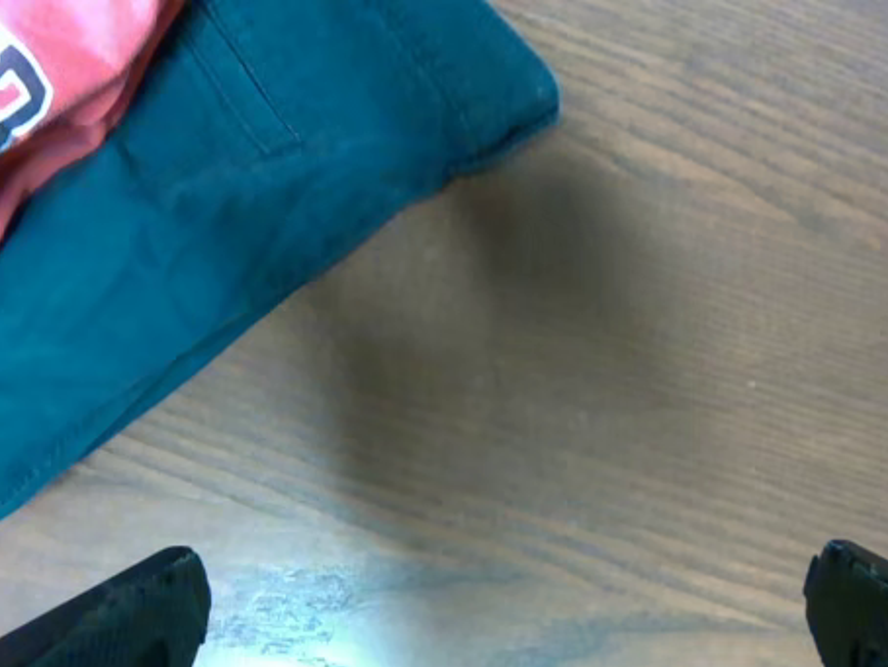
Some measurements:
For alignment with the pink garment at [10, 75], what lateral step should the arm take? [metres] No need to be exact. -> The side offset from the fingertips to the pink garment at [10, 75] works out to 0.13 m left.
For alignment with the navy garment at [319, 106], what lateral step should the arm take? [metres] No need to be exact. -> The side offset from the fingertips to the navy garment at [319, 106] works out to 0.07 m left.
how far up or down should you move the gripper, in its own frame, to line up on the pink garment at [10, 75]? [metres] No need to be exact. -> The up/down offset of the pink garment at [10, 75] from the tool axis, in the gripper's frame, is 0.06 m up.
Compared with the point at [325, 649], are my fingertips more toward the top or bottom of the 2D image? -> The fingertips are closer to the top edge than the point at [325, 649].
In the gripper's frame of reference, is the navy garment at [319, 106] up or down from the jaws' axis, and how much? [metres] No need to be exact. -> The gripper's vertical error to the navy garment at [319, 106], expressed in its own frame, is 0.05 m up.
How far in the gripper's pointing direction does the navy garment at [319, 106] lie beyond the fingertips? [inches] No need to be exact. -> The forward distance from the fingertips along the gripper's pointing direction to the navy garment at [319, 106] is 6 in.
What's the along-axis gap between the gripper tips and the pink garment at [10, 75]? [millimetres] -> The approach-axis offset between the TCP and the pink garment at [10, 75] is 111 mm.
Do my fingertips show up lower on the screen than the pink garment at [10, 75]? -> Yes.
